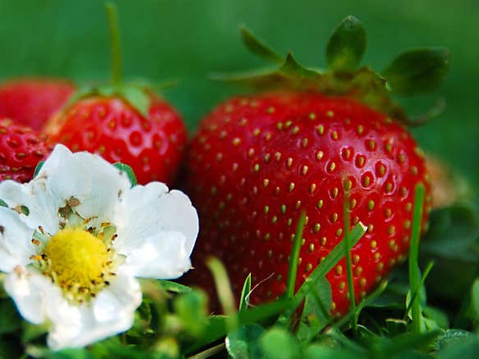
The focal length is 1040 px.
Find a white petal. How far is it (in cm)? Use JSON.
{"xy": [65, 188], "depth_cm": 11.6}
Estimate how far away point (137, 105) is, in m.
0.142
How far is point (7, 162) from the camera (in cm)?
12.7
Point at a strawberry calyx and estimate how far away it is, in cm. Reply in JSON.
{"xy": [351, 72], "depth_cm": 13.4}
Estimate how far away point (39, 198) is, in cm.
11.5
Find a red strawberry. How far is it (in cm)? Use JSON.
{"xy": [306, 175], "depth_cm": 12.7}
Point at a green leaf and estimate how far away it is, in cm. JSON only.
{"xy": [418, 71], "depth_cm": 13.2}
